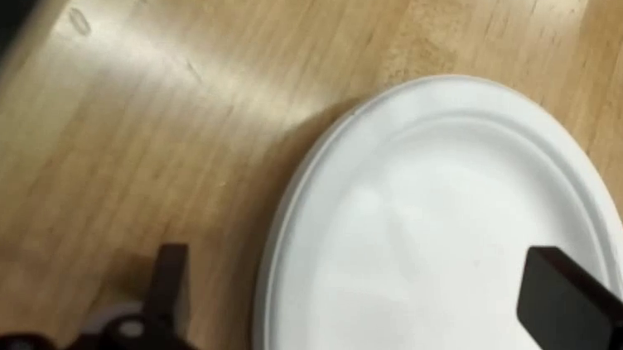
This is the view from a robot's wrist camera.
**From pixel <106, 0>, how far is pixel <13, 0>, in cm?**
approx 106.7 cm

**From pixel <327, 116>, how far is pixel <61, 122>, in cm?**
approx 8.0 cm

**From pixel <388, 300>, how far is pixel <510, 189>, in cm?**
approx 6.2 cm

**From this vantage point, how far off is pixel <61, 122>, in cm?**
Around 14.5 cm.

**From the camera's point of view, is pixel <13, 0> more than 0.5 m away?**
Yes

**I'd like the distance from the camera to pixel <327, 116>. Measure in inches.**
Roughly 7.5 in.

